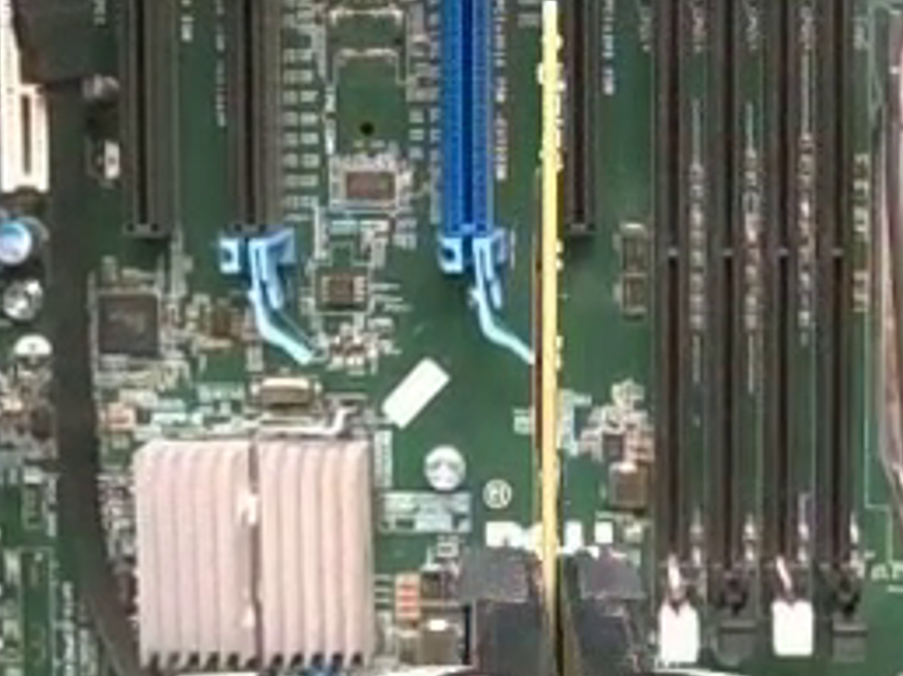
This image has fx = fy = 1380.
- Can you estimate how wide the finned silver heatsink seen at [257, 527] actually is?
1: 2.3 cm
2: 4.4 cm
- 2
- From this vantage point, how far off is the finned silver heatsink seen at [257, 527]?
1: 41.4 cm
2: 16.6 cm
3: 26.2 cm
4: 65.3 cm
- 3
